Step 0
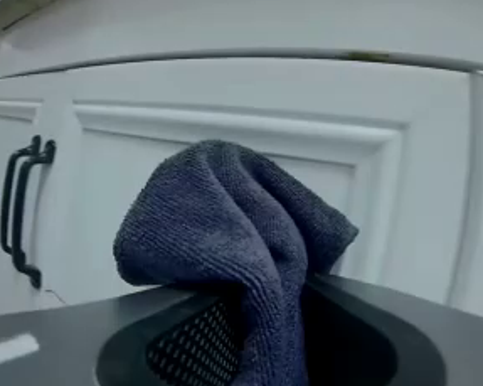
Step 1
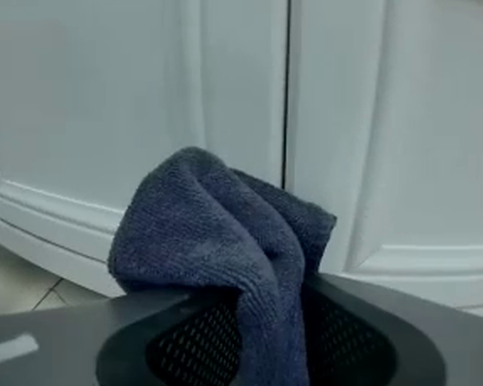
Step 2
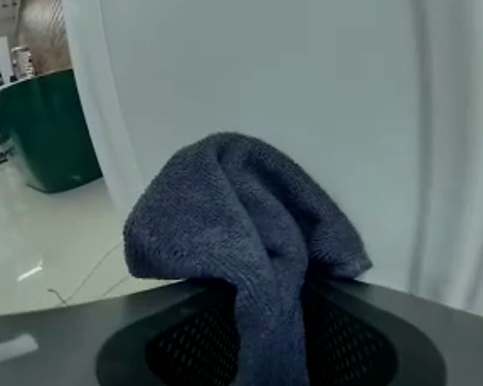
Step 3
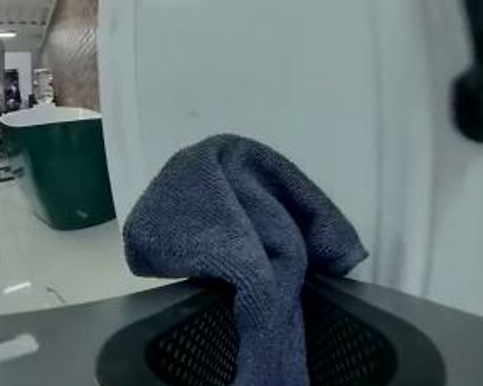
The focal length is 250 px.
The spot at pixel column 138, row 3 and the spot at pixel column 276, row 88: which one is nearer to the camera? the spot at pixel column 276, row 88
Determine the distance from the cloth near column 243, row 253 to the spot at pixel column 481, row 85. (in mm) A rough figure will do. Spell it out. eighty-eight millimetres
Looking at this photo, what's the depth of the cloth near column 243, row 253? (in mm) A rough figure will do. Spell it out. ninety millimetres
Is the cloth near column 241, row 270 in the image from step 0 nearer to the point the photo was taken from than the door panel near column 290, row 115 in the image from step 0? yes
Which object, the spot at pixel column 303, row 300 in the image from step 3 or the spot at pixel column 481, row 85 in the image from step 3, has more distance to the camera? the spot at pixel column 303, row 300 in the image from step 3
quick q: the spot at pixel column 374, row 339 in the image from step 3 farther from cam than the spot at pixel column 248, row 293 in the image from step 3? no
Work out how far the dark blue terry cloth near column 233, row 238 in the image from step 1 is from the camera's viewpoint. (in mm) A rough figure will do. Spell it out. ninety-one millimetres
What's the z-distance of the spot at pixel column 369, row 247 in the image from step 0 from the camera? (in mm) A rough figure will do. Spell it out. ninety-seven millimetres
